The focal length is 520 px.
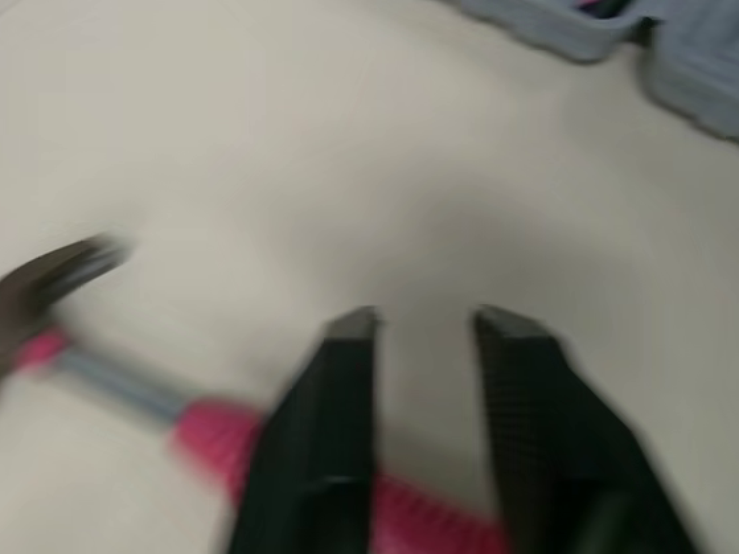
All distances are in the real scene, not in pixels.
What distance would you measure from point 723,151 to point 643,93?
0.03 meters

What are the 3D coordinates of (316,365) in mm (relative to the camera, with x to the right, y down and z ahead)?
(-8, 13, 75)

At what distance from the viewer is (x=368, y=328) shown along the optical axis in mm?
83

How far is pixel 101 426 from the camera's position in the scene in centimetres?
14.4

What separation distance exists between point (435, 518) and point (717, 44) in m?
0.19

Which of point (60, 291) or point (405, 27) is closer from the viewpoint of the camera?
point (60, 291)

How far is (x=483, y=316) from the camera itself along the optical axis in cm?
9.4

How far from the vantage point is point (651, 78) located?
184 mm

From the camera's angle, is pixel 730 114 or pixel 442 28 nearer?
pixel 730 114

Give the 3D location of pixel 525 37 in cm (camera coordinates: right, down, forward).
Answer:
(5.9, -9.0, 19.6)

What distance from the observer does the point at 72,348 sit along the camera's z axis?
0.15 metres

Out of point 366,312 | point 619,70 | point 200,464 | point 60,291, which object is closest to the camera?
point 366,312

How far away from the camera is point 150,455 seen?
140mm

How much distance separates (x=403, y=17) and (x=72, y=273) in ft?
0.50

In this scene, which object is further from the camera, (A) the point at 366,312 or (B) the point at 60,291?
(B) the point at 60,291

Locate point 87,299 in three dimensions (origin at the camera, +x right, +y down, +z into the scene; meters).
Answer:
(-0.087, 0.007, 0.161)

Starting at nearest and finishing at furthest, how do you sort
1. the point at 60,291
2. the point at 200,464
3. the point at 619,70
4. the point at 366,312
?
the point at 366,312 → the point at 200,464 → the point at 60,291 → the point at 619,70

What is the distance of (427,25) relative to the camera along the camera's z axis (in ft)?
0.67

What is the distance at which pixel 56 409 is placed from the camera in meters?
0.15

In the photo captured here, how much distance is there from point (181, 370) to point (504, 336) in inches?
4.07

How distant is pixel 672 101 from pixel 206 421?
0.611 feet

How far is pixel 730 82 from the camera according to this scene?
0.17m

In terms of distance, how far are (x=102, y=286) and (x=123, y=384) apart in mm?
34
